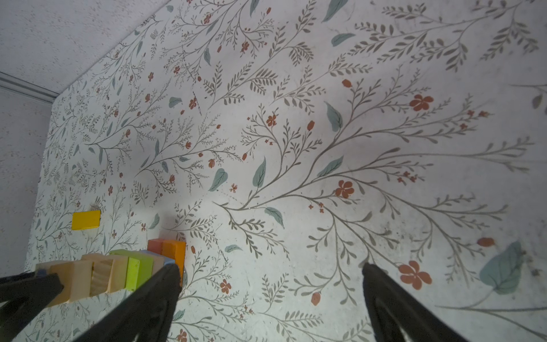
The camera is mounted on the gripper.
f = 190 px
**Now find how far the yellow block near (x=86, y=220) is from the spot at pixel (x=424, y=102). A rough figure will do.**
~0.53m.

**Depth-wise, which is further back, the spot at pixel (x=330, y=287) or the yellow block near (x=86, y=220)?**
The yellow block near (x=86, y=220).

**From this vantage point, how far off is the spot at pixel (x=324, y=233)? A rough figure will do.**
~0.18m.

